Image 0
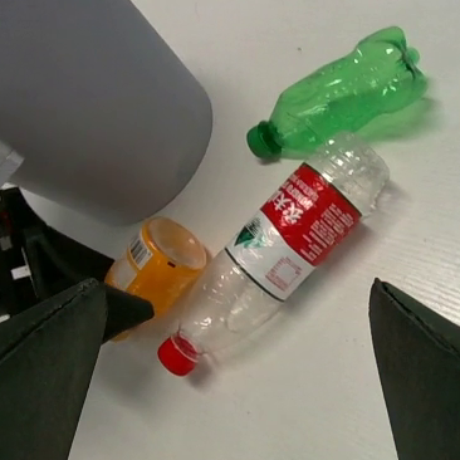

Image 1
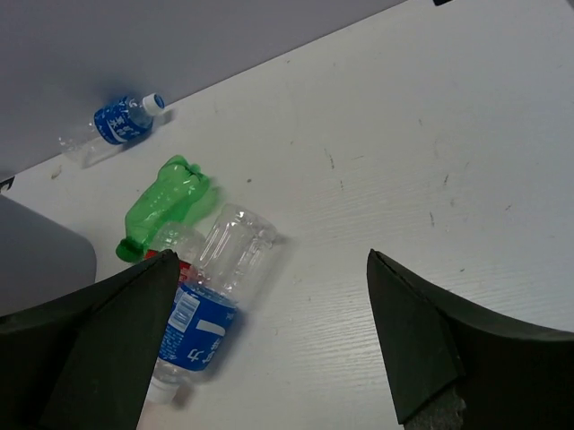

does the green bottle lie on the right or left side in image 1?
left
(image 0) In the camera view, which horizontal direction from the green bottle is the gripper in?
left
